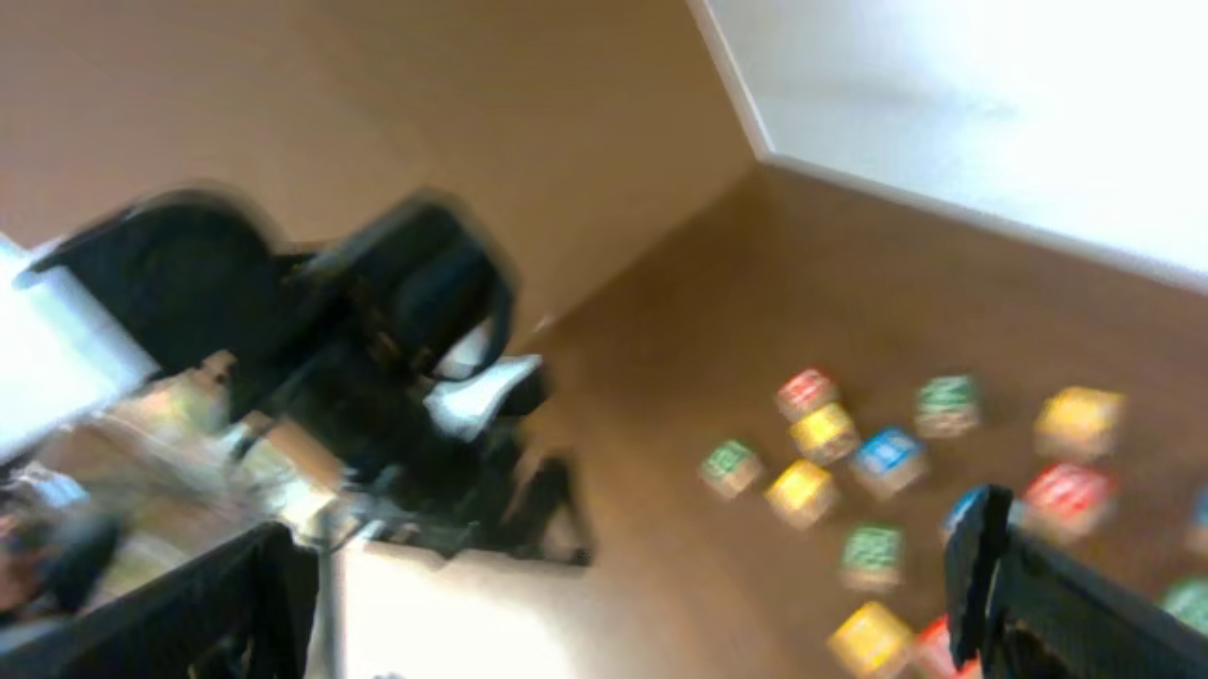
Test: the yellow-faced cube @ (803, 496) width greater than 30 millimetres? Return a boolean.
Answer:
true
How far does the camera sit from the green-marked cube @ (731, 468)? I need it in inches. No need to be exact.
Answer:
~21 inches
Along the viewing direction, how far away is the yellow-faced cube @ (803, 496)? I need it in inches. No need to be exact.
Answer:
~20 inches
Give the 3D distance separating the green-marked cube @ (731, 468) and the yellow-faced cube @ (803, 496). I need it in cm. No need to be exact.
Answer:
~7 centimetres
